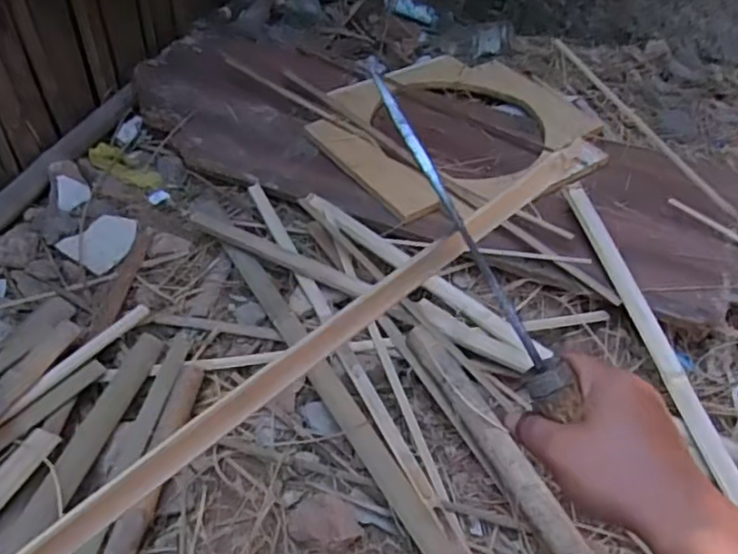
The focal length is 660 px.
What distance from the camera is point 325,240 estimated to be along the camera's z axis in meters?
1.064

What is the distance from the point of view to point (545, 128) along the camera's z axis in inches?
49.37

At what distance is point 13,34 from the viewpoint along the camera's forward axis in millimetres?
1031

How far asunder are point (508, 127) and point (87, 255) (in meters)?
0.783

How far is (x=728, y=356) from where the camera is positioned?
1.004 metres

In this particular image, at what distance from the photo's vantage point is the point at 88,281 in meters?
0.997

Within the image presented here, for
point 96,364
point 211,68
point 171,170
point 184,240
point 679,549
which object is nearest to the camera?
point 679,549

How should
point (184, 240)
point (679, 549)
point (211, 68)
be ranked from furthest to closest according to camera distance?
point (211, 68) → point (184, 240) → point (679, 549)

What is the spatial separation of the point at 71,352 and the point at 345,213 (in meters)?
0.444

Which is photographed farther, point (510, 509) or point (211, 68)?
point (211, 68)

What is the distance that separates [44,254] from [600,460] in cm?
91.4

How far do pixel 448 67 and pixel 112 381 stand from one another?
0.907 meters

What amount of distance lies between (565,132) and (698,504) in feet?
3.311

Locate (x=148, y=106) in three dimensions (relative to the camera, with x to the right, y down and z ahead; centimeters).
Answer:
(-42.1, -32.5, 128.0)

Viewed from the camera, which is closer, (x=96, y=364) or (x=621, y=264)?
(x=96, y=364)

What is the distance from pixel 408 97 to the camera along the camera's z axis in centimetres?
131.6

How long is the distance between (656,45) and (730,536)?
147.1 centimetres

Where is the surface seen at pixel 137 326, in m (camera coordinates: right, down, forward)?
(-0.324, 0.069, 0.940)

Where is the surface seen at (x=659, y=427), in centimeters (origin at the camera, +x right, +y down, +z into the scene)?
(15.9, 8.2, 35.9)

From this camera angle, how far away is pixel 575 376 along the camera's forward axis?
403 millimetres

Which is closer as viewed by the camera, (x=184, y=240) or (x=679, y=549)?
(x=679, y=549)

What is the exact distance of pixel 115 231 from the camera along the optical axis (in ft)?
3.457

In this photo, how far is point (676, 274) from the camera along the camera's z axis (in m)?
1.000
